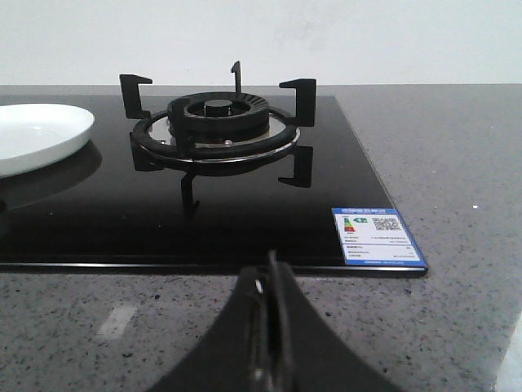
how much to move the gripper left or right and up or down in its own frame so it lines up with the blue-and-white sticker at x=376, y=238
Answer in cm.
Right 7.2cm, then down 5.1cm.

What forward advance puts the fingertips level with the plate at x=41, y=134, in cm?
32.8cm.

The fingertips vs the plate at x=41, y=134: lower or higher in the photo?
Lower.

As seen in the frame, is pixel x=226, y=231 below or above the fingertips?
Above.

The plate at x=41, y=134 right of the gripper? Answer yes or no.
No.

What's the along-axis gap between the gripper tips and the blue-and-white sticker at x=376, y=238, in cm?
13.3cm.

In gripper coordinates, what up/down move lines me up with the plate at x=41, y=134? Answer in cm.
Down 3.0cm.

